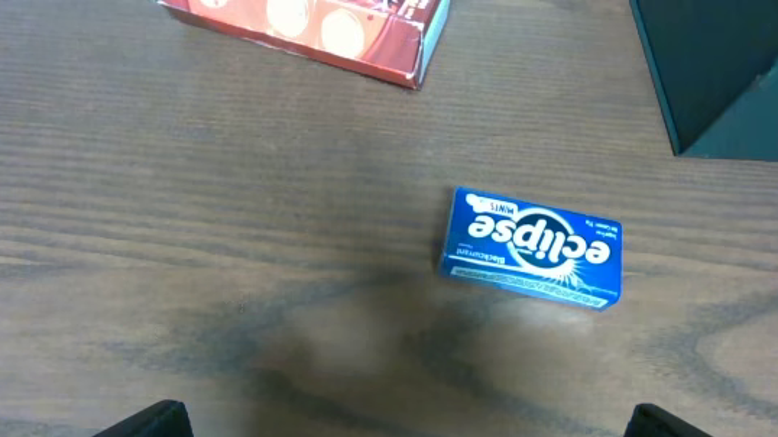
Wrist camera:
Query: Direction to move the blue mint box at (537, 251) so it's aligned with the gripper (right/left, image frame)?
Result: left
Query: Would moving the gripper to the right take it toward the red snack box at (373, 36)? Answer yes or no.
Result: no
Query: Which way, up or down in the image, would the red snack box at (373, 36) have to slide to end up at the blue mint box at (537, 251)?
Result: down
Query: Would the fingertips end up beyond the blue mint box at (537, 251) if the gripper moved forward exactly 6 cm? Answer yes or no.
Result: no
